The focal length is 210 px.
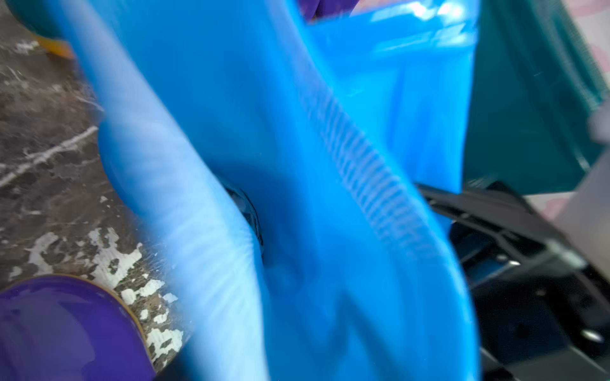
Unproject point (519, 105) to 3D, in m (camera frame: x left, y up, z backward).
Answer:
(-0.209, 0.075, -0.200)

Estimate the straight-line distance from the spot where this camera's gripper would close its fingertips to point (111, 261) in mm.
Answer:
243

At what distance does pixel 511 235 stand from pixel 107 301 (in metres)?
0.303

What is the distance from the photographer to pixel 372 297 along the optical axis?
83mm

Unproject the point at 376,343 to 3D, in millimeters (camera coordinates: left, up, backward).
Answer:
(-27, -50, -74)

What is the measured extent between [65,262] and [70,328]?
0.076 metres

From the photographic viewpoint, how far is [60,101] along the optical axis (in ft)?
0.808

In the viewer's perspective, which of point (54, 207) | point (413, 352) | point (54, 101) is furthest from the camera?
point (54, 101)

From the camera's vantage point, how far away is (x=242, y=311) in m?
0.057

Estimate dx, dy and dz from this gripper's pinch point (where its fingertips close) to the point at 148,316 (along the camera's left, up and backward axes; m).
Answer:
(0.162, -0.077, -0.135)

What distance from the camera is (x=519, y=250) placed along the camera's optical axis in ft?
0.319

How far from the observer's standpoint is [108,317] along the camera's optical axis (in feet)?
0.621

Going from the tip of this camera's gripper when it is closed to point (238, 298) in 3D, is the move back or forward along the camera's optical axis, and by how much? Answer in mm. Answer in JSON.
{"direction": "back", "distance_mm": 37}

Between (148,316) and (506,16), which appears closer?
(506,16)

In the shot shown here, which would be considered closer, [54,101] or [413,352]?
[413,352]

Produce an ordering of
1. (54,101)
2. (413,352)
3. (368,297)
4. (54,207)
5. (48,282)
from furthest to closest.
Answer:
(54,101) → (54,207) → (48,282) → (368,297) → (413,352)

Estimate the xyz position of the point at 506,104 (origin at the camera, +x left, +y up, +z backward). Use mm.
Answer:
(-202, 77, -206)

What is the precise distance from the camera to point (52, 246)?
214 mm

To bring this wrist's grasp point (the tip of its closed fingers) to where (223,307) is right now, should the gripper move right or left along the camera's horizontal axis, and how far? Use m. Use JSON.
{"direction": "left", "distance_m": 0.019}

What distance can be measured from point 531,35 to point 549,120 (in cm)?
7.0

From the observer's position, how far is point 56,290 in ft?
0.587

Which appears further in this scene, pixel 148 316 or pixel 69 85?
pixel 69 85

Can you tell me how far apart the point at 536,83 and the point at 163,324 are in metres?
0.425

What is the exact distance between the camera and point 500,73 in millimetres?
201

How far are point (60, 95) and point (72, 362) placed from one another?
10.38 inches

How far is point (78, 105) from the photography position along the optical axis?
0.252m

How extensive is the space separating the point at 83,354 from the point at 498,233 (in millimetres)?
293
